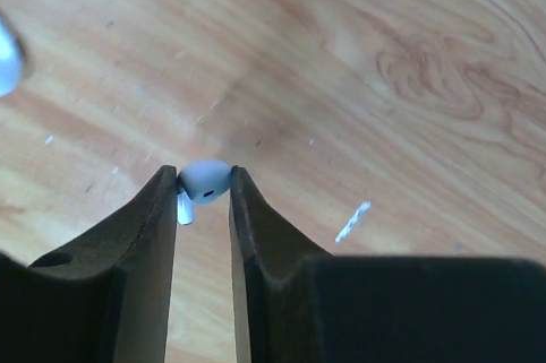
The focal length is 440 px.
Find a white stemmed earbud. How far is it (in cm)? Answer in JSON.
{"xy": [205, 180], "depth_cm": 13.6}
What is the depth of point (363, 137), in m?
0.169
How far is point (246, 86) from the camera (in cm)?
16.0
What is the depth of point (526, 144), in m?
0.165
